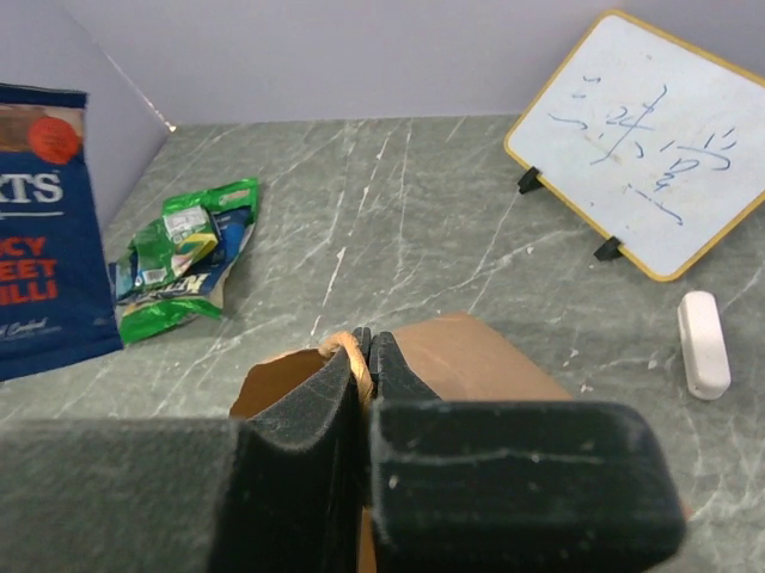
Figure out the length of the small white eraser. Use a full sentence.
The object referred to as the small white eraser is roughly 10.8 cm long.

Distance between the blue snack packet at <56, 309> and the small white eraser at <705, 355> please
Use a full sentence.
Going straight from the blue snack packet at <56, 309> to the small white eraser at <705, 355> covers 55.0 cm.

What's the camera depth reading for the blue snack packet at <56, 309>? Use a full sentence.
The camera's distance to the blue snack packet at <56, 309> comes out to 32.6 cm.

